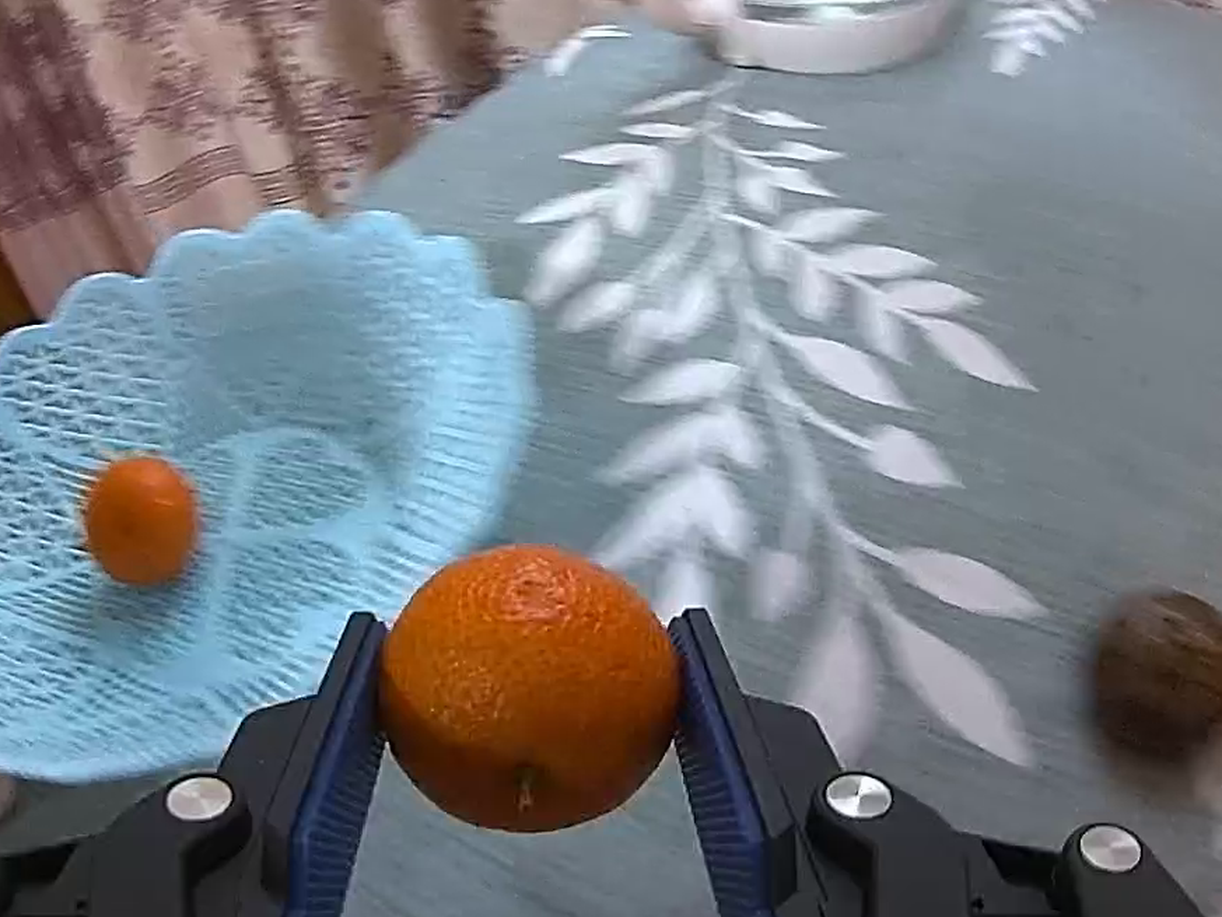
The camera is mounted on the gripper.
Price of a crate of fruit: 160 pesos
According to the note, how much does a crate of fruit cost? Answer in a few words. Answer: 160 pesos
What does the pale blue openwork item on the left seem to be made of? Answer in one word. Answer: plastic
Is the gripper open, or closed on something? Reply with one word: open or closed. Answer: closed
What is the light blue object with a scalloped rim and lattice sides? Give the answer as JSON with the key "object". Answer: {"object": "basket"}
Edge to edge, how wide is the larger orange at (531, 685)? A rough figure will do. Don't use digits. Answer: four centimetres
